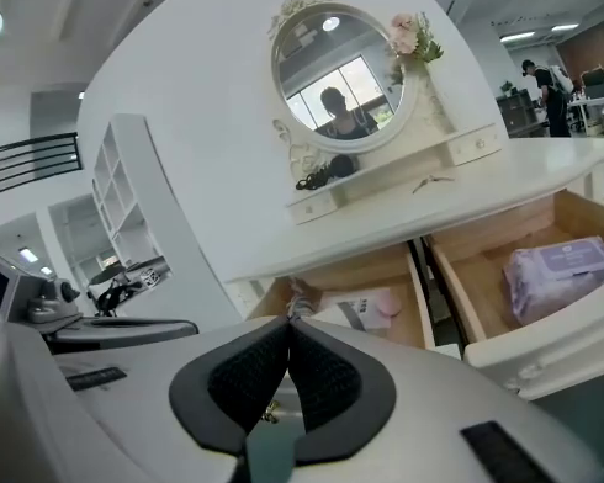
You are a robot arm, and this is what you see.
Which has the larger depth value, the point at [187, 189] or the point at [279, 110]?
The point at [187, 189]
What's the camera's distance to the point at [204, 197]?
About 0.935 metres
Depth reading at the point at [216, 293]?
About 1.185 metres
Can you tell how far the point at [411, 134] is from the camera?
About 0.502 metres
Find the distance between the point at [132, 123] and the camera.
About 0.802 metres
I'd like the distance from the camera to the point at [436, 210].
About 0.261 metres
